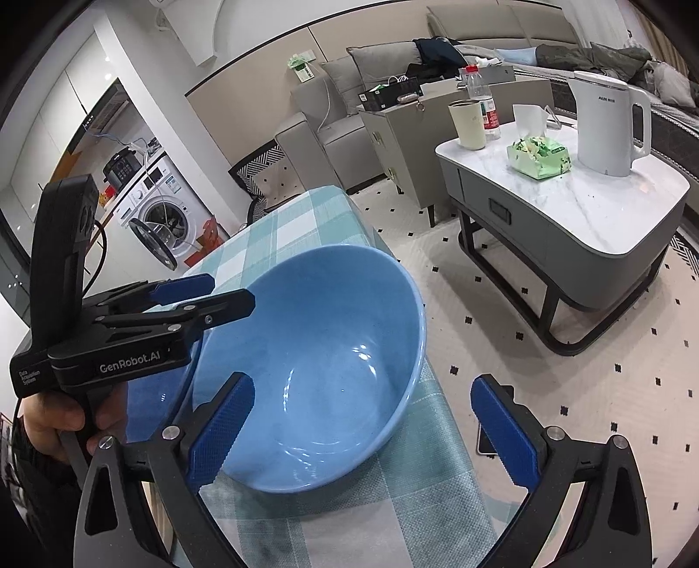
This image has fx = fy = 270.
- Estimate how far from the lens the spot at pixel x=548, y=393 is. I need it in centimeters.
- 48.6 cm
- How far away from the viewer does the spot at pixel x=418, y=453 sit? I need it in centimeters.
- 16.1 cm
- Compute the depth of the spot at pixel x=429, y=284 in camera coordinates. I need it in centimeters.
- 83.6 cm
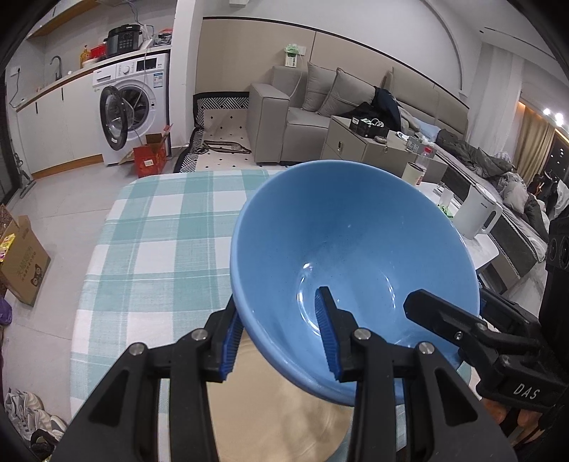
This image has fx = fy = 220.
- Estimate how far from the lens the spot at pixel x=153, y=96 is. I need it in centimeters.
- 108.7 cm
- How far away from the viewer does the spot at pixel x=289, y=297 sit? I need it in centimeters.
- 15.8 cm
- Compute the depth of the spot at pixel x=303, y=155 in camera coordinates. I need it in centimeters.
- 153.9 cm
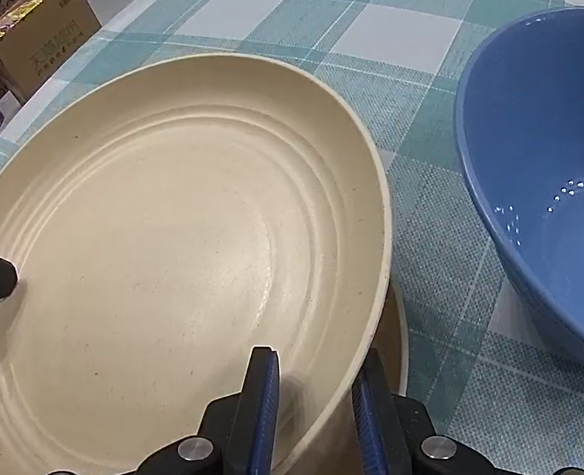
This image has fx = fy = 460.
- Estimate how far from the lens the spot at pixel x=61, y=464 is. I need it in centimeters.
- 13.6 cm
- How far away from the viewer does the spot at pixel x=509, y=241 sit? I need it in centimeters.
- 10.7 cm
- Compute the depth of the spot at pixel x=105, y=431 in camera coordinates. I need it in centimeters.
- 14.1 cm
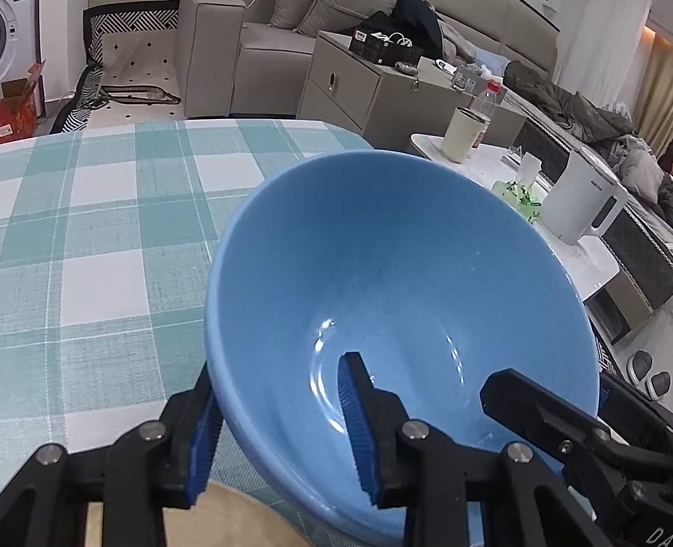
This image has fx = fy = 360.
- Estimate how far from the lens the spot at pixel x=341, y=179 is. I need it in centimeters.
- 16.6 cm
- How far away from the viewer does the spot at pixel x=219, y=380 sit? I need it in centimeters.
- 8.6 cm
- Compute the depth of the spot at pixel x=484, y=39 in camera coordinates. I need it in centimeters.
- 212.5 cm
